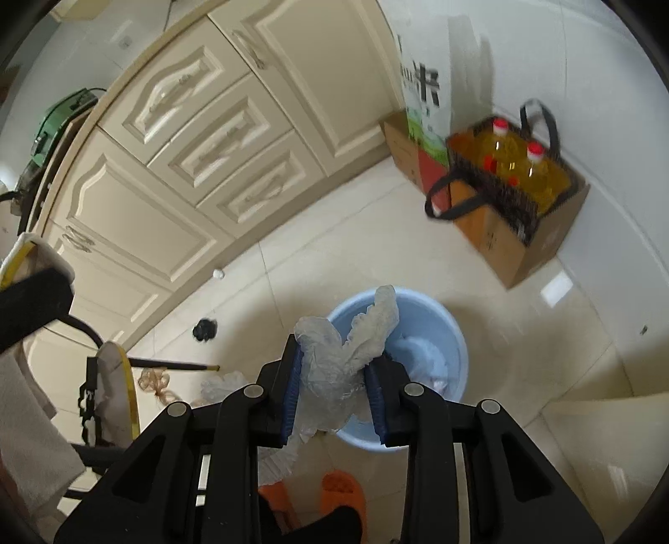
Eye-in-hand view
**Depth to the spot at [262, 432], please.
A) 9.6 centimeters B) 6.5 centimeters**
B

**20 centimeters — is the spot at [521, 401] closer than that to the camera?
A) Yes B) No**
B

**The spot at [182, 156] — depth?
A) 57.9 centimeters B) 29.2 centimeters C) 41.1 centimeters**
A

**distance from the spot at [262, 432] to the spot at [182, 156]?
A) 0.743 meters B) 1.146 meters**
A

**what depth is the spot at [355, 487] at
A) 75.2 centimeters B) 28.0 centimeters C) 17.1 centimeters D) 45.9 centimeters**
D

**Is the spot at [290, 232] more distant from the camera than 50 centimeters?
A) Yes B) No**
A

